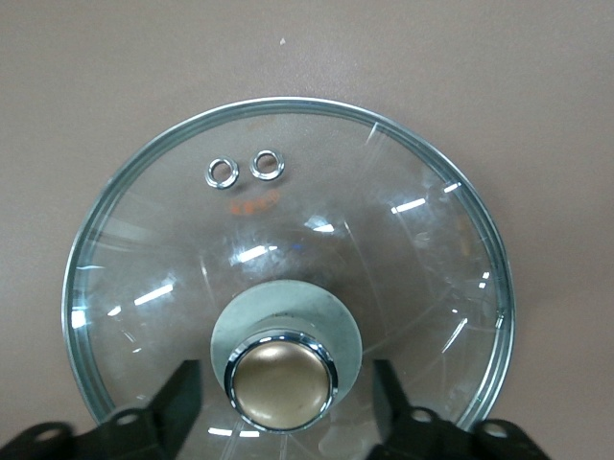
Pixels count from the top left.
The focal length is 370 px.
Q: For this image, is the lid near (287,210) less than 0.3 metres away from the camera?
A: Yep.
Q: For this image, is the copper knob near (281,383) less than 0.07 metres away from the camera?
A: Nope.
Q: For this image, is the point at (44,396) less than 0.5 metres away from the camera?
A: Yep.
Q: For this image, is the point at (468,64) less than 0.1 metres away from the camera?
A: Nope.
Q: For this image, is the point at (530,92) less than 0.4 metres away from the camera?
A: Yep.
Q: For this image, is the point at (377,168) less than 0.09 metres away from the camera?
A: Nope.
